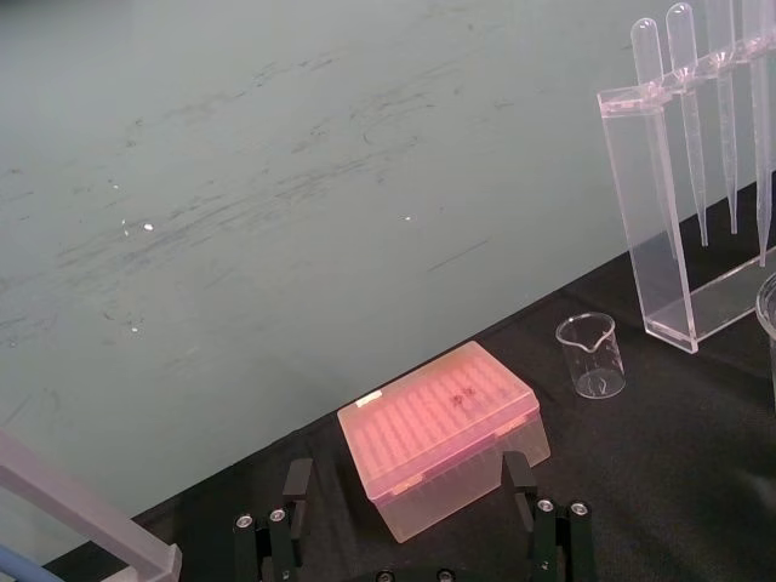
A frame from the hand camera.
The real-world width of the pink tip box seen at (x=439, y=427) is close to 116 mm.
